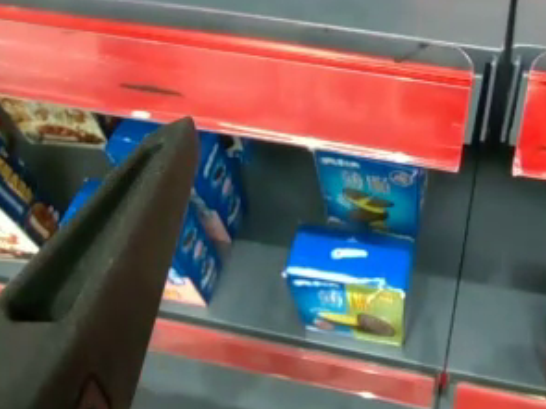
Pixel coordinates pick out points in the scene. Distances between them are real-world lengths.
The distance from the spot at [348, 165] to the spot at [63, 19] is thirty-one centimetres.
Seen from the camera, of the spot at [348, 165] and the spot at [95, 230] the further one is the spot at [348, 165].
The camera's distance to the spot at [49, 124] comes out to seventy centimetres.
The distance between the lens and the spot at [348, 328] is fifty-four centimetres.
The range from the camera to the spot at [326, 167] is fifty-four centimetres.
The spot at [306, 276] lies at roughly forty-seven centimetres from the camera.
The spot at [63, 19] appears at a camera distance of twenty-five centimetres.
